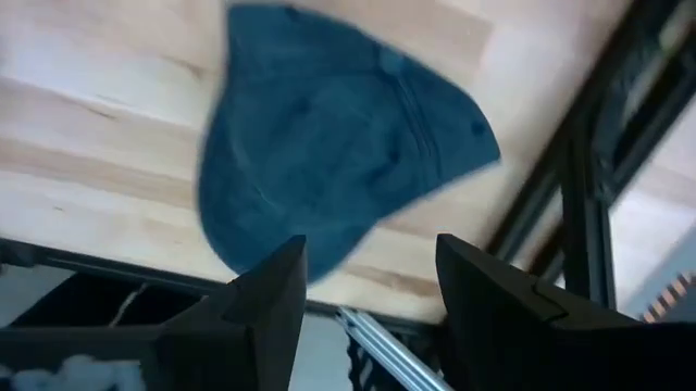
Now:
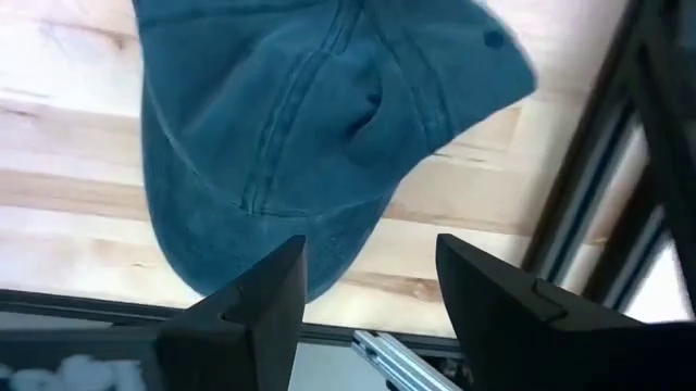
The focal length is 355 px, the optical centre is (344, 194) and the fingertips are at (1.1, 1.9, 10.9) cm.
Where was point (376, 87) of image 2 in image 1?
[395, 147]
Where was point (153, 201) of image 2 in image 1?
[205, 196]
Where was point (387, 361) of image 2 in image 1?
[365, 333]
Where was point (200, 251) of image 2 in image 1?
[244, 240]
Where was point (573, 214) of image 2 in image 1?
[512, 242]
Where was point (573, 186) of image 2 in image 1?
[512, 224]
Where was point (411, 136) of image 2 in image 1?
[416, 183]
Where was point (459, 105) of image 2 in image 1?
[450, 167]
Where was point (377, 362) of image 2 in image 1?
[354, 331]
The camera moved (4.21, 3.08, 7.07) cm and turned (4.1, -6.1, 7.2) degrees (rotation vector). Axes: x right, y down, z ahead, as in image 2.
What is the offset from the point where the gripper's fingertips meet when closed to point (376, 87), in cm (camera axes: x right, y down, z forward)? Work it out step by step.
Same point in image 1: (395, 147)
Lens distortion: small
Corrected for the turn = (395, 147) rotated by (-4.1, 6.1, -7.2) degrees = (429, 163)
Shift in y = 163 - 87 = 76 px
Pixels from centre = 163 - 194 = -31 px
Depth = (focal length * move down - pixels from centre * move ahead) / shift = (355 * 3.08 - (-31) * 7.07) / 76 = (1093.4 - (-219.17)) / 76 = 1312.57 / 76 = 17.3 cm
Right of the camera = (x - centre x) * depth / focal length = (376 - 344) * 17.3 / 355 = 1.6 cm
Down from the camera = (y - centre y) * depth / focal length = (87 - 194) * 17.3 / 355 = -5.2 cm
From the fingertips = (right, down, depth) - fingertips = (1.6, -5.2, 17.3) - (1.1, 1.9, 10.9) = (0.5, -7.1, 6.4) cm
Would closing now pinch that exact spot? no
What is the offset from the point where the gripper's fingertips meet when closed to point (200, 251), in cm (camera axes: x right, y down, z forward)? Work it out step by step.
Same point in image 1: (244, 240)
Lens distortion: small
Corrected for the turn = (244, 240) rotated by (-4.1, 6.1, -7.2) degrees = (291, 274)
Shift in x = 291 - 200 = 91 px
Pixels from centre = 291 - 344 = -53 px
Depth = (focal length * move right - pixels from centre * move ahead) / shift = (355 * 4.21 - (-53) * 7.07) / 91 = (1494.55 - (-374.71)) / 91 = 1869.26 / 91 = 20.5 cm
Right of the camera = (x - centre x) * depth / focal length = (200 - 344) * 20.5 / 355 = -8.3 cm
Down from the camera = (y - centre y) * depth / focal length = (251 - 194) * 20.5 / 355 = 3.3 cm
From the fingertips = (right, down, depth) - fingertips = (-8.3, 3.3, 20.5) - (1.1, 1.9, 10.9) = (-9.4, 1.4, 9.6) cm
Would closing now pinch that exact spot? no
